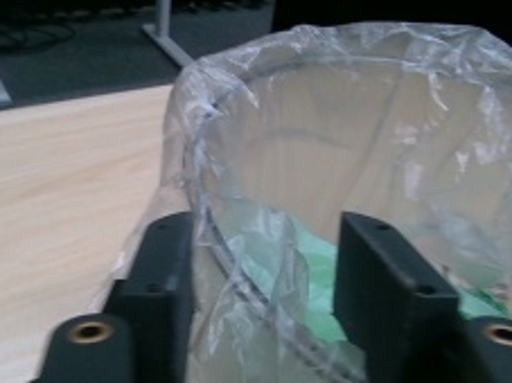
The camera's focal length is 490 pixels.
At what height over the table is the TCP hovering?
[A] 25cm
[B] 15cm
[B]
